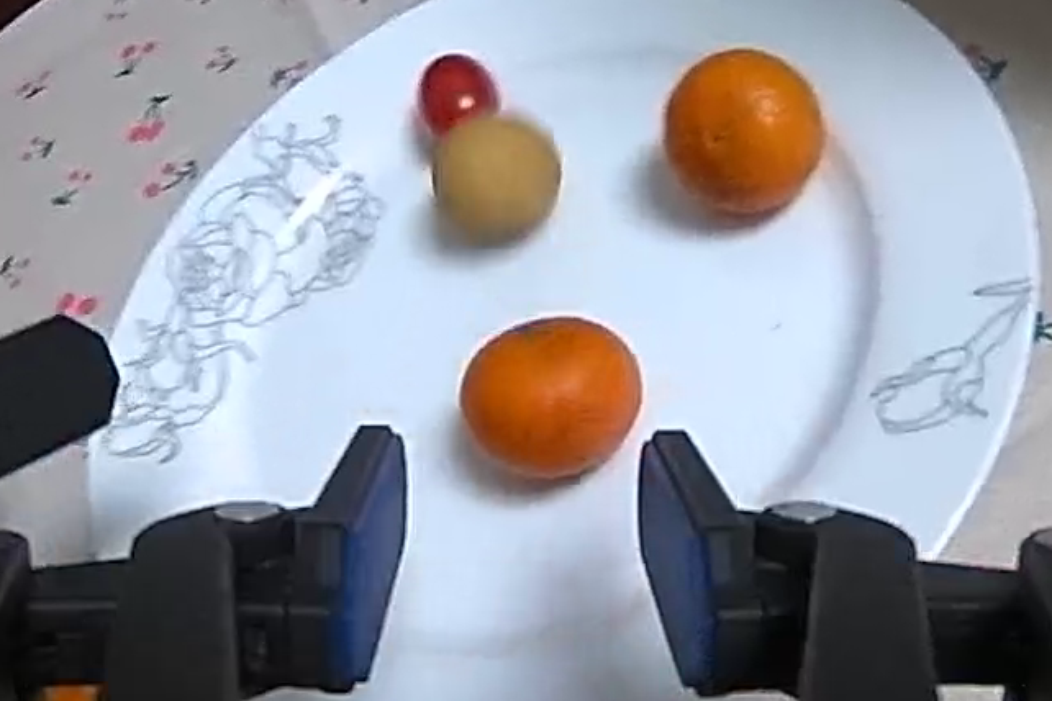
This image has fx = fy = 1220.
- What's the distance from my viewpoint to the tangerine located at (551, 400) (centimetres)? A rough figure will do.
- approximately 21 centimetres
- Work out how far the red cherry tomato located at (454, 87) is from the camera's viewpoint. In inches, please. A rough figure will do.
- approximately 11 inches
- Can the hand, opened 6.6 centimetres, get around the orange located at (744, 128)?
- yes
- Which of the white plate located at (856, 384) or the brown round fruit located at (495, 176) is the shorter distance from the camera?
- the white plate
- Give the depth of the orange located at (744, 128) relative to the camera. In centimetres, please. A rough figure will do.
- approximately 23 centimetres
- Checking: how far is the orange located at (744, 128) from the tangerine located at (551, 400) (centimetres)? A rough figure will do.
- approximately 6 centimetres
